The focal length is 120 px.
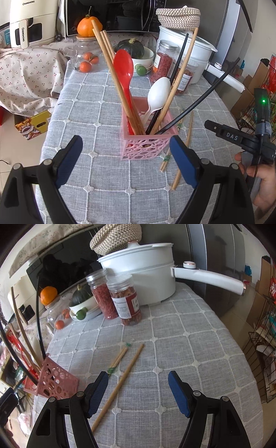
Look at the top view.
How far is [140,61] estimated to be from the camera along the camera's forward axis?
0.349 m

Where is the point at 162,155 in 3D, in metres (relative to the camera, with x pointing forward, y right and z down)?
(0.239, 0.052, 0.091)

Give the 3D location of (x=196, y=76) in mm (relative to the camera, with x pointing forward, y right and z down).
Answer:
(409, 224, -130)

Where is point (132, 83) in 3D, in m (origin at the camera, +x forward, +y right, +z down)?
(0.379, -0.018, -0.093)

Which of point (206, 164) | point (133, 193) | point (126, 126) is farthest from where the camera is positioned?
point (133, 193)

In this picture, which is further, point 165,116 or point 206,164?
point 165,116

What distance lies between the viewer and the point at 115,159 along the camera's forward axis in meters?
0.216

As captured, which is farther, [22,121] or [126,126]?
[22,121]

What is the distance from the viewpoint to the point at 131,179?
0.196m

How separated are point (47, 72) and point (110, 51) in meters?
0.406

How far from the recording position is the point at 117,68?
0.475ft

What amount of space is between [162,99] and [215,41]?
558mm

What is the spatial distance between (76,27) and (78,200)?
0.507 meters

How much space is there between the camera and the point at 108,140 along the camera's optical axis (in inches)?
9.43

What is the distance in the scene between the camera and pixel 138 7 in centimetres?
37.6

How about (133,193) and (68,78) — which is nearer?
(133,193)

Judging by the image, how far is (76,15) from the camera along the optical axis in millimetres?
278

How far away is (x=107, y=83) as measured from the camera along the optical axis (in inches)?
14.03

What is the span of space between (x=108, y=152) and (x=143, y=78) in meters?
0.280

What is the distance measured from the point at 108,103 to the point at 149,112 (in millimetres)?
147

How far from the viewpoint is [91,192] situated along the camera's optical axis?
0.162 meters

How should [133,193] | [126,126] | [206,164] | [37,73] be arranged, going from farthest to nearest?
[37,73], [133,193], [126,126], [206,164]

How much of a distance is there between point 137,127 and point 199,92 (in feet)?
1.147
